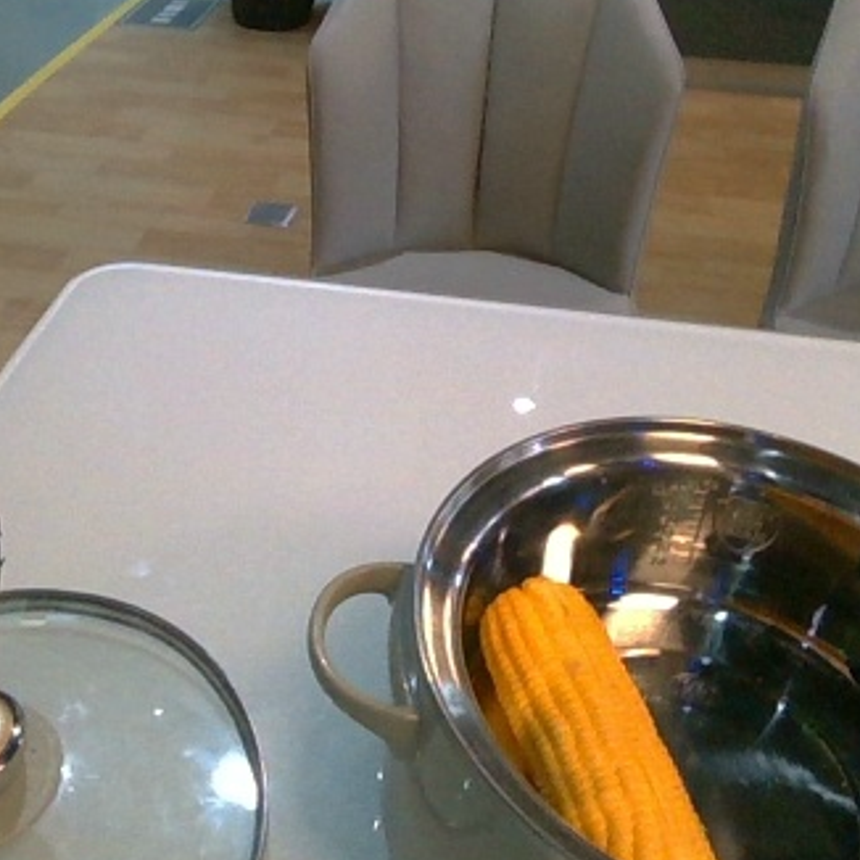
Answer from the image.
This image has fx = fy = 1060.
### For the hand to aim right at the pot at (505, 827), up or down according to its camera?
down

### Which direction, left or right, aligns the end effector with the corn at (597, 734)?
right

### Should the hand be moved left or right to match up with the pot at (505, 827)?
right

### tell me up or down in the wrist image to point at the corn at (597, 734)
down

